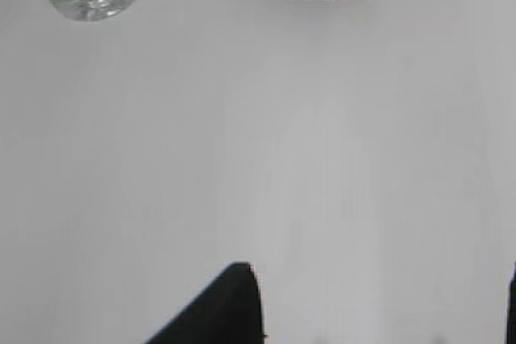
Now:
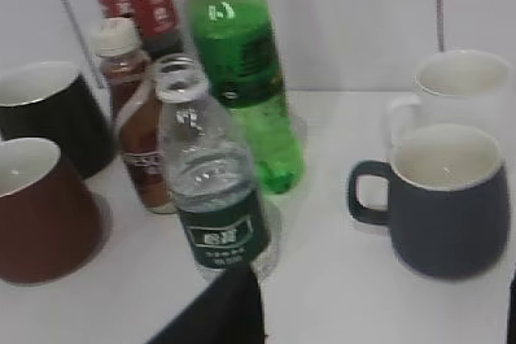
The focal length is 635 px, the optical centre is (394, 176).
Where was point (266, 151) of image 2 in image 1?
out of view
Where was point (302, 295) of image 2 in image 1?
[169, 20]
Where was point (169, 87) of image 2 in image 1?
out of view
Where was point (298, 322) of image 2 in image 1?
[168, 44]
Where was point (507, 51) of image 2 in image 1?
out of view
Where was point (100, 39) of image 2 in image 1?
out of view
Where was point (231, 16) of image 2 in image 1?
out of view
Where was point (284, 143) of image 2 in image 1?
out of view
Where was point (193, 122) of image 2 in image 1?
out of view
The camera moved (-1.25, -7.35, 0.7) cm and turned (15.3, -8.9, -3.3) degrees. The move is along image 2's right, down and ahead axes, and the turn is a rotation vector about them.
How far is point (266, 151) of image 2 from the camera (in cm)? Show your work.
Same point in image 1: out of view, so can't triangulate
Estimated depth ≈ 51.8 cm
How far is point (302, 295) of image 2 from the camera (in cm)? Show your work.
Same point in image 1: (169, 20)
Lens distortion: small
With the camera's turn undone = (169, 20) rotated by (-15.3, 8.9, 3.3) degrees = (284, 186)
Disparity in y = 186 − 295 = -109 px
Pixels from centre = 186 − 176 = 10 px
Depth = (focal length × move down − pixels from centre × move ahead) / disparity = (635 × (-7.35) − 10 × 0.7) / (-109) = (-4667.25 − 7) / (-109) = -4674.25 / (-109) = 42.9 cm
